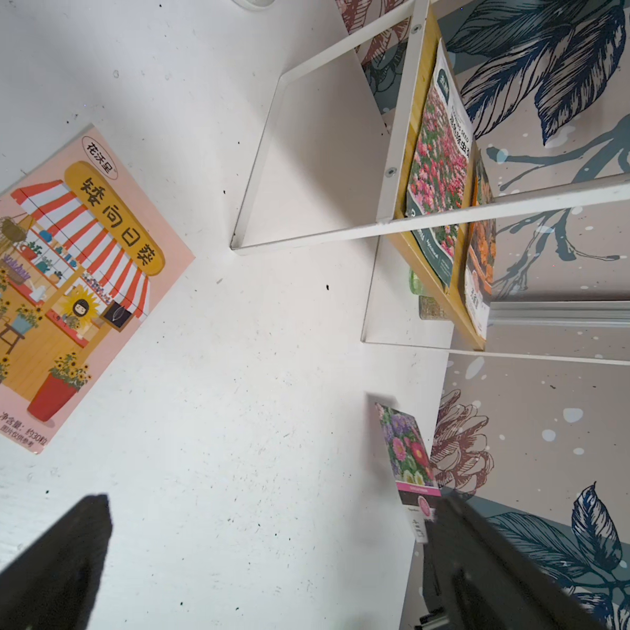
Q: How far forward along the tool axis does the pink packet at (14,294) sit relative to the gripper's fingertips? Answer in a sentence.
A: In the pointing direction, the distance still to close between the jaws and the pink packet at (14,294) is 13.2 cm.
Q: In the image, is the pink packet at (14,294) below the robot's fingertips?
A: No.
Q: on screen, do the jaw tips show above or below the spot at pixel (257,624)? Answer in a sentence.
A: In the image, the jaw tips are above the spot at pixel (257,624).
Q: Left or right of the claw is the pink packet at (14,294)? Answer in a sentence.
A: The pink packet at (14,294) is positioned to the gripper's left.
